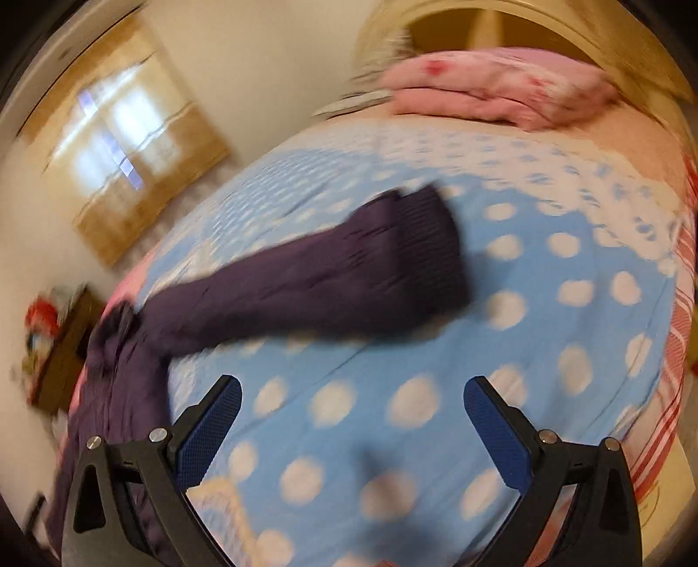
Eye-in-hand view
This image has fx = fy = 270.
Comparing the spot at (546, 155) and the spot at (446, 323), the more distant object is the spot at (546, 155).
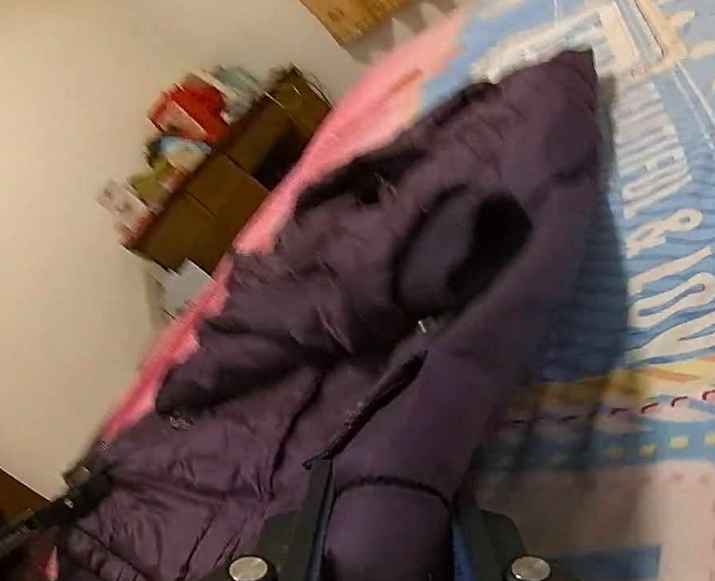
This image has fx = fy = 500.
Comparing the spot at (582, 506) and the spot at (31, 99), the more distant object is the spot at (31, 99).
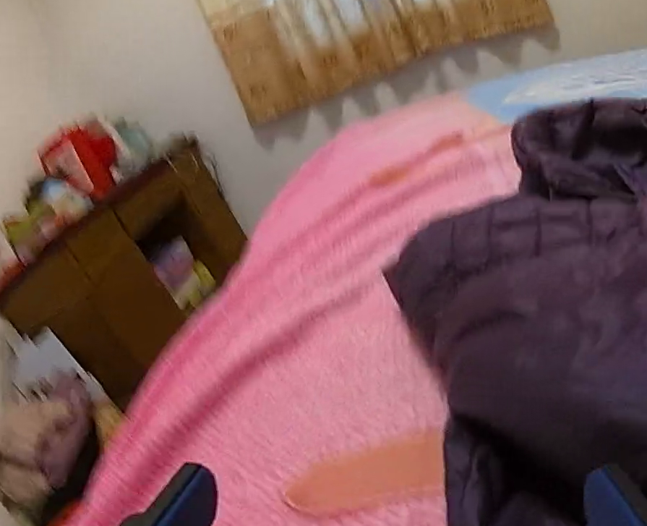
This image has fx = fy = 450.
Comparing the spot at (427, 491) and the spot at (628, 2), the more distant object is the spot at (628, 2).
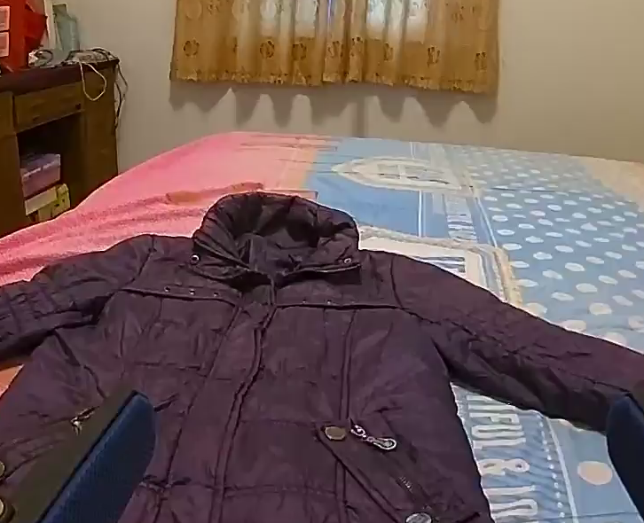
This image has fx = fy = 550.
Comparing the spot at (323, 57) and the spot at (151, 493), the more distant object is the spot at (323, 57).
